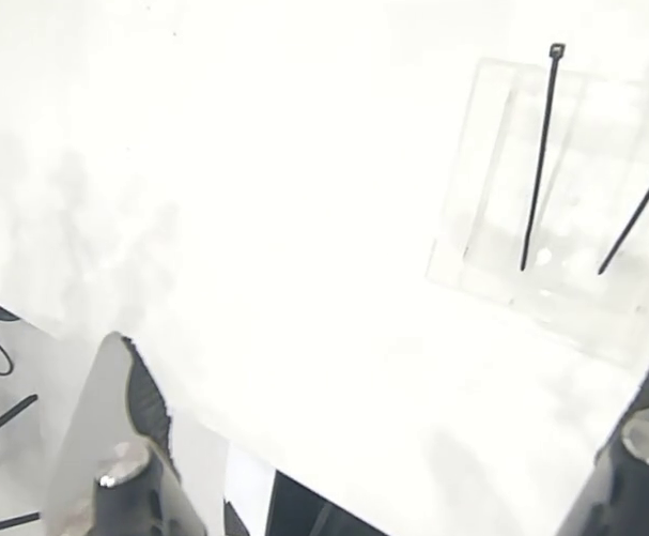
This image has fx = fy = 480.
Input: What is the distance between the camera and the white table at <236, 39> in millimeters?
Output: 313 mm, roughly.
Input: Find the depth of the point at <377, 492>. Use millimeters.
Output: Estimated at 303 mm.
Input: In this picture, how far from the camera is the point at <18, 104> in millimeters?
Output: I'd estimate 457 mm.
